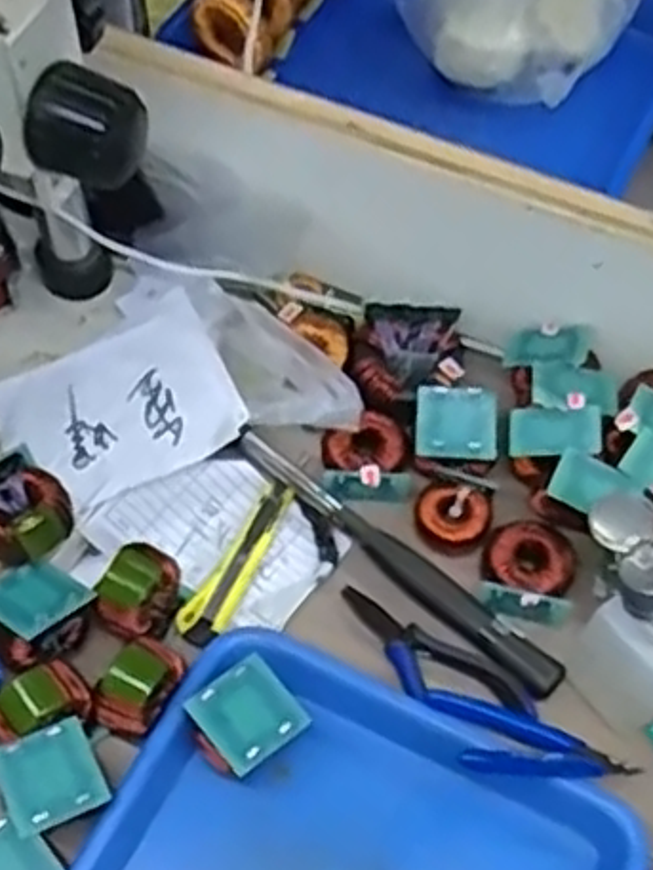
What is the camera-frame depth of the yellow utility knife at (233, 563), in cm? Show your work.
Edge pixels: (293, 492), (185, 639)
Physical span across the view ≈ 10.2 cm
Span in pixels = √((293 - 185)² + (639 - 492)²) = 182 px
Focal length ≈ 1100 px
Distance = focal length · physical span / span in pixels = 1100 · 10.2 / 182 = 61.6 cm
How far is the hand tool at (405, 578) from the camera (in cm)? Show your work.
Edge pixels: (241, 434), (556, 687)
Physical span across the view ≈ 23.0 cm
Span in pixels = √((556 - 241)² + (687 - 434)²) = 404 px
Distance = focal length · physical span / span in pixels = 1100 · 23.0 / 404 = 62.6 cm
